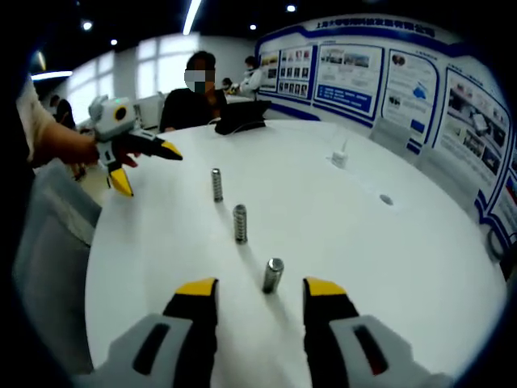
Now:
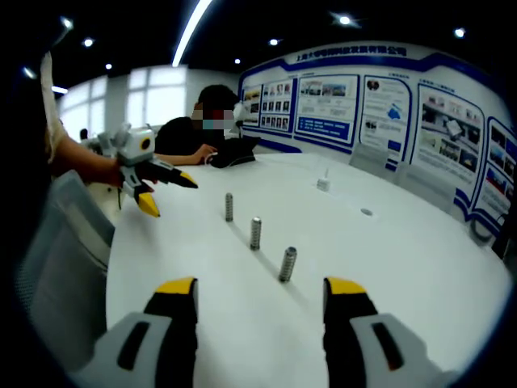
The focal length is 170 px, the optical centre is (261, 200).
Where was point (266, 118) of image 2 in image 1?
[284, 84]
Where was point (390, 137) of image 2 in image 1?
[414, 116]
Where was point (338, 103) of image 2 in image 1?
[360, 73]
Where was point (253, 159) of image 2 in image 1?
[262, 125]
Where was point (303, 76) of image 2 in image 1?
[323, 43]
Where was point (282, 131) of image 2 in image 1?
[300, 98]
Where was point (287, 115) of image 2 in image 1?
[307, 82]
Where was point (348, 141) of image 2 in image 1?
[370, 114]
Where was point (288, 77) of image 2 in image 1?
[308, 43]
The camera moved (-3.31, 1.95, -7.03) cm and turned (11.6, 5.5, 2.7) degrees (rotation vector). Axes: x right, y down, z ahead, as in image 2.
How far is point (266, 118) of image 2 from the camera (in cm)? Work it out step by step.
Match in image 1: (284, 84)
Lens distortion: too large to triangulate
Depth: about 338.6 cm
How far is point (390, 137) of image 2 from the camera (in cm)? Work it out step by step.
Match in image 1: (414, 116)
Lens distortion: too large to triangulate
Depth: about 147.1 cm
